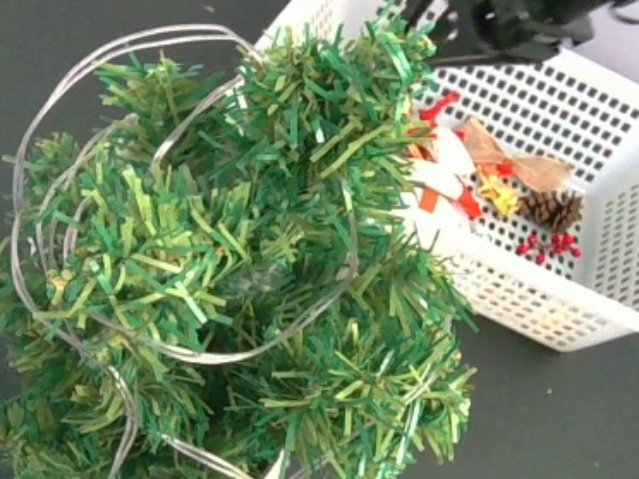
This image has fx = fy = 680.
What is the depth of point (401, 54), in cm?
15.6
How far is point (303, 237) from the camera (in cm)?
23.2
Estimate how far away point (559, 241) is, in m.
0.581
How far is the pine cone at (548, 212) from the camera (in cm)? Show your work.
Real span: about 5.3 cm
Edges: (523, 212), (581, 212)
Span in pixels = 581 - 523 = 58 px
Depth = focal length * real span / span in pixels = 680 * 5.3 / 58 = 62.1 cm
